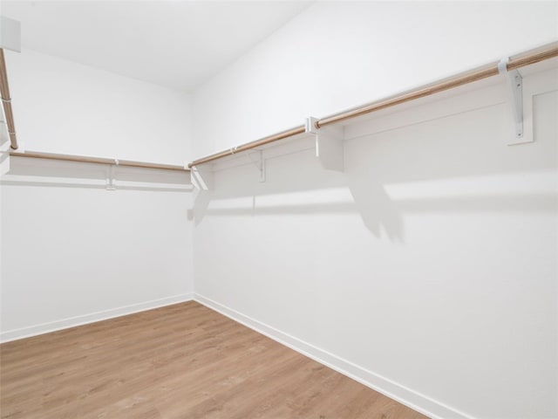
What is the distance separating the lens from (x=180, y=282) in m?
3.34

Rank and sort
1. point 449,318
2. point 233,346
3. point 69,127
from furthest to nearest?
point 69,127, point 233,346, point 449,318

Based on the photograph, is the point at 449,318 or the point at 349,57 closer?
the point at 449,318

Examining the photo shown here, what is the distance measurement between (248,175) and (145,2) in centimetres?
144

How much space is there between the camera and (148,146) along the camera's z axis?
314 cm

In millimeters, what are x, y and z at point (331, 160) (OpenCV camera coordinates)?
(321, -300, 1741)

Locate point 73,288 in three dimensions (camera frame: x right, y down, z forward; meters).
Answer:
(-1.91, 0.73, 2.66)

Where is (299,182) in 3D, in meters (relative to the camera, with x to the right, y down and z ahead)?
(0.15, -0.20, 2.13)

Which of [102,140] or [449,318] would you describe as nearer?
[449,318]

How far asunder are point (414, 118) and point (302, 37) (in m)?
1.12

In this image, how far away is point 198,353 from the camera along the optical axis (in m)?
2.10

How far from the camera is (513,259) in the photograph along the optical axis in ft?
3.90

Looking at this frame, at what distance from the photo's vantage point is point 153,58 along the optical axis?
2668 mm

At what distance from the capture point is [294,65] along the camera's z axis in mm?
2146

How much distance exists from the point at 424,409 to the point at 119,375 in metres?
1.78

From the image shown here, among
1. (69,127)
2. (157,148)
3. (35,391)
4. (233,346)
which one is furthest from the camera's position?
(157,148)

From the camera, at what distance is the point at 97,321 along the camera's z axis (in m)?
2.74

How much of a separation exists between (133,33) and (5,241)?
200cm

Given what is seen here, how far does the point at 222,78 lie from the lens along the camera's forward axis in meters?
2.93

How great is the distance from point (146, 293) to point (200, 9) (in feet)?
8.85

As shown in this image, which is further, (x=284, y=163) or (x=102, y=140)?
(x=102, y=140)

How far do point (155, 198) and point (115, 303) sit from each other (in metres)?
1.14

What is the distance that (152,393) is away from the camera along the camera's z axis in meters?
1.64
